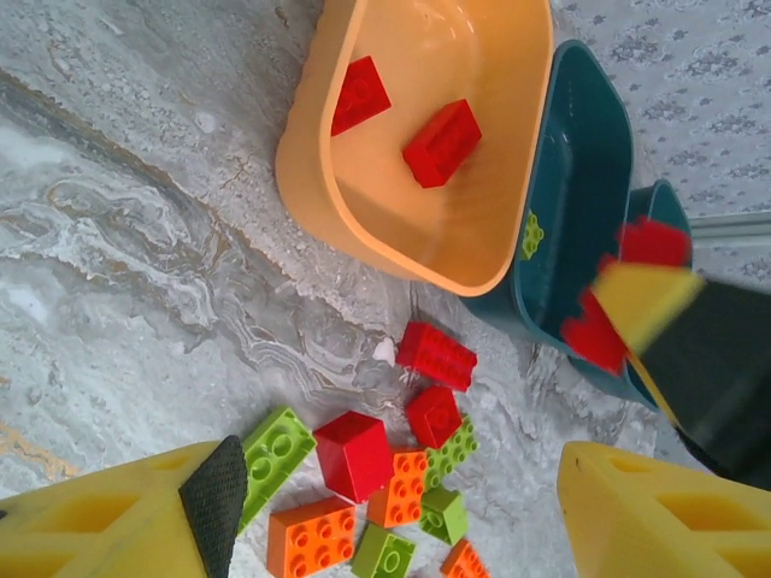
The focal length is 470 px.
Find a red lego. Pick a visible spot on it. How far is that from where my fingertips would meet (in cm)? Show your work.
Where the fingertips would meet: pixel (397, 467), depth ~ 9.3 cm
Red lego: pixel (446, 141), depth ~ 32.7 cm
Forward = object depth - fingertip depth = 32.7 - 9.3 = 23.4 cm
Right of the fingertips ~ 3.7 cm
Down from the fingertips ~ -13.8 cm
Straight-line distance = sqrt(forward**2 + right**2 + down**2) = sqrt(23.4**2 + 3.7**2 + (-13.8)**2) = 27.4 cm
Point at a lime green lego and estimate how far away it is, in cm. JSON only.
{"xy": [282, 442], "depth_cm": 26.2}
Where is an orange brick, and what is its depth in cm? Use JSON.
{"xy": [309, 536], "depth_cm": 25.8}
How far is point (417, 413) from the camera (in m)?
0.325
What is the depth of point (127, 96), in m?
0.213
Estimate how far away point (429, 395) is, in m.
0.337
